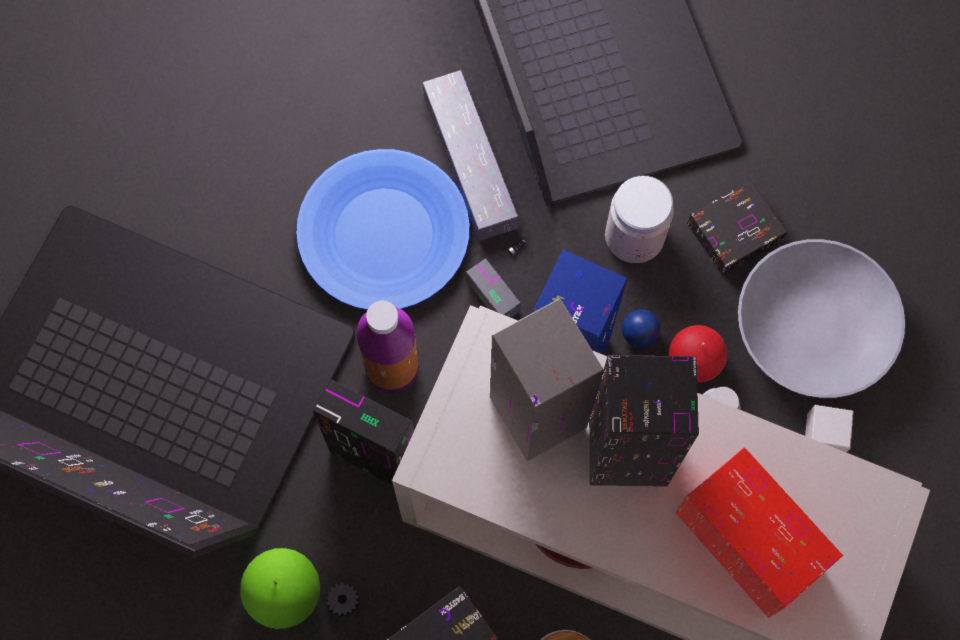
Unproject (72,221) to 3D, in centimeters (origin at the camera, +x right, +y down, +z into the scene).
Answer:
(-45.0, -10.9, 165.8)

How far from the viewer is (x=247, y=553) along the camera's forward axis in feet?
5.111

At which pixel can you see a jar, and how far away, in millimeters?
(639, 219), 1564 millimeters

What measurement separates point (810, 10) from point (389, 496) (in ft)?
2.461

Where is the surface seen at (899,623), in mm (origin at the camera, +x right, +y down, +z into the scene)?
(430, 311, 1538)

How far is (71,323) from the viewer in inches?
63.80

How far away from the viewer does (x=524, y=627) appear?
1.535m

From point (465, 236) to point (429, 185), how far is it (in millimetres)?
75

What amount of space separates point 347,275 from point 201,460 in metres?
0.255

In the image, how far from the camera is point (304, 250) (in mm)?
1641

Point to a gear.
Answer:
[347, 604]

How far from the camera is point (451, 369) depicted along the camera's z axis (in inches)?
55.30

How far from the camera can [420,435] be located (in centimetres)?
138.5

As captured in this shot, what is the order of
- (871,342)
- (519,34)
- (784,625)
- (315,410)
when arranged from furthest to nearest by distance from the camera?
(519,34), (871,342), (315,410), (784,625)

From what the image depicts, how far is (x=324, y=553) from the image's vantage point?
155.8 centimetres

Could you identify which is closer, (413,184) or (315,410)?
(315,410)

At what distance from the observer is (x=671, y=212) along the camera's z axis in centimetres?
156.9

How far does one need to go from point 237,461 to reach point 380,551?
0.582 feet

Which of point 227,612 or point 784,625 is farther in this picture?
point 227,612
